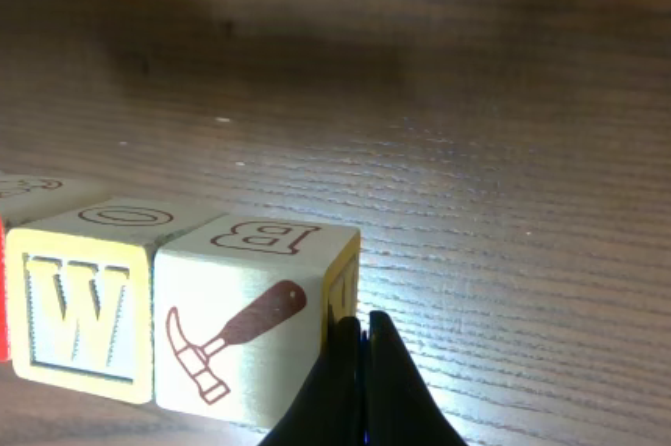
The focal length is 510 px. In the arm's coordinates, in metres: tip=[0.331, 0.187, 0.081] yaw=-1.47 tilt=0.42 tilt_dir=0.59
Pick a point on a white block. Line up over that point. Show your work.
White block: pixel (237, 337)
Where the gripper would land: (401, 254)
Gap right in the picture ~ -0.015 m
Gap up in the picture ~ 0.008 m (measured parallel to the ground, though from here the point appears below the landing spot)
Picture right, in the arm's axes = (cos(yaw), sin(yaw)) = (cos(-1.47), sin(-1.47)) = (0.101, -0.995)
Picture up, in the arm's axes = (-sin(yaw), cos(yaw)) = (0.995, 0.101)
Move = gap right * picture right + gap up * picture up = -0.015 * (0.101, -0.995) + 0.008 * (0.995, 0.101) = (0.006, 0.016) m
New position = tip + move = (0.331, 0.187) + (0.006, 0.016) = (0.337, 0.203) m
Length of the move = sqrt(0.006**2 + 0.016**2) = 0.017 m
Lined up before moving (within 0.02 m)? 0.017 < 0.02, so yes
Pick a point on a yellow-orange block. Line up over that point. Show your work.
Yellow-orange block: pixel (86, 314)
Where the gripper would land: (401, 254)
Gap right in the picture ~ -0.041 m
Gap up in the picture ~ 0.010 m (measured parallel to the ground, though from here the point appears below the landing spot)
Picture right, in the arm's axes = (cos(yaw), sin(yaw)) = (cos(-1.47), sin(-1.47)) = (0.101, -0.995)
Picture up, in the arm's axes = (-sin(yaw), cos(yaw)) = (0.995, 0.101)
Move = gap right * picture right + gap up * picture up = -0.041 * (0.101, -0.995) + 0.010 * (0.995, 0.101) = (0.006, 0.042) m
New position = tip + move = (0.331, 0.187) + (0.006, 0.042) = (0.337, 0.229) m
Length of the move = sqrt(0.006**2 + 0.042**2) = 0.042 m
Lined up before moving (within 0.02 m)? 0.042 >= 0.02, so no
